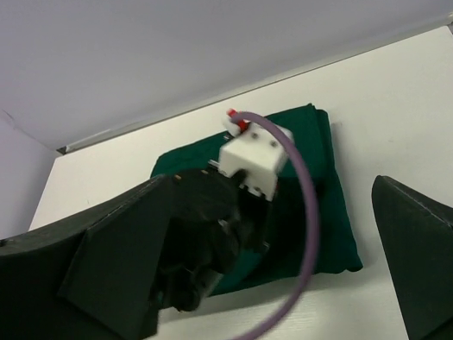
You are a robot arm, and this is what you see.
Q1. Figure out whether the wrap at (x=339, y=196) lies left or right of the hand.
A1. Right

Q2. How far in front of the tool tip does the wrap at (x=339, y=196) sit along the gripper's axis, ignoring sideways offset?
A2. 0.184 meters

